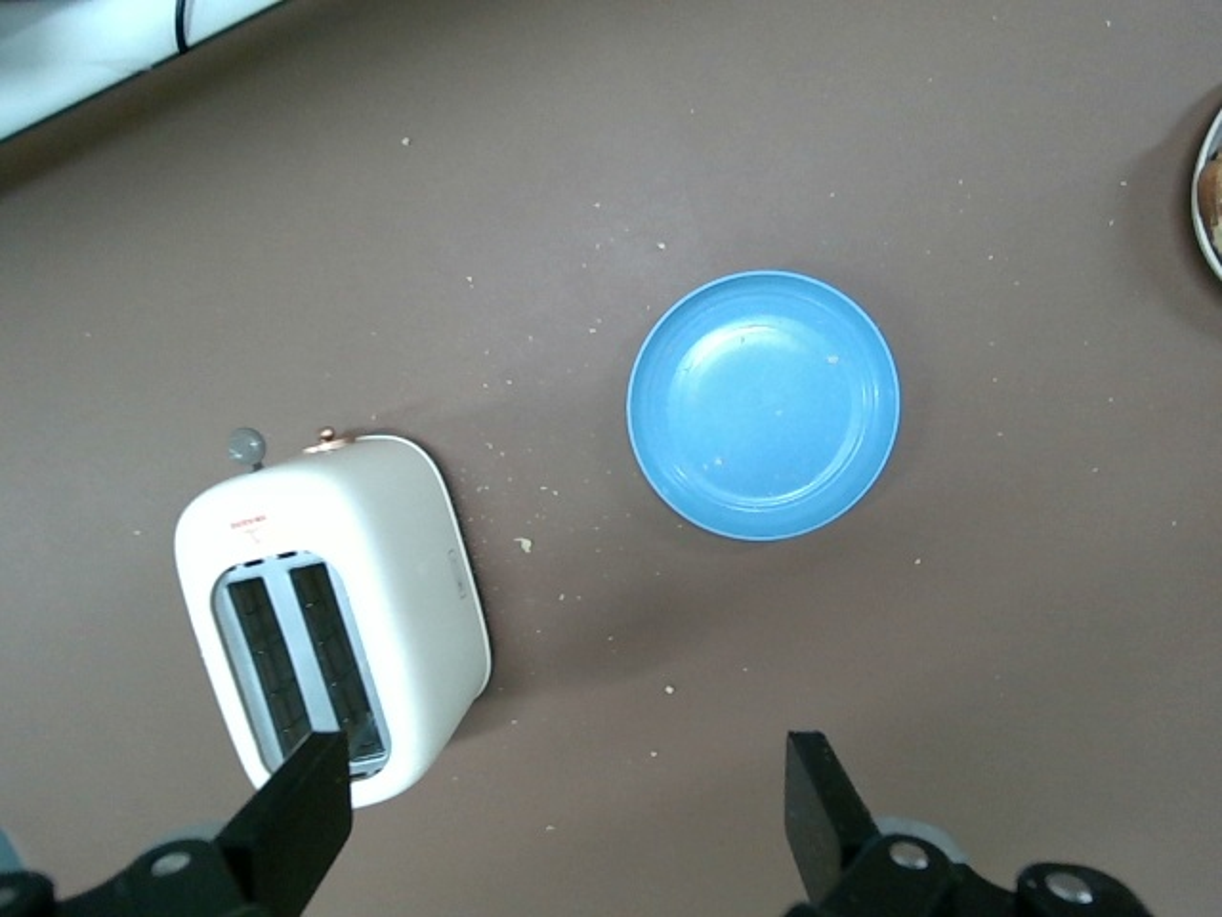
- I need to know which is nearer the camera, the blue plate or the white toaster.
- the white toaster
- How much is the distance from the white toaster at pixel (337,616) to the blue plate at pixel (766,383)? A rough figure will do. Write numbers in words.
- thirty-five centimetres
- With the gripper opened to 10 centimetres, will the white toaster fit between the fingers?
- no
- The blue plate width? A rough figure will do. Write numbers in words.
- twenty centimetres
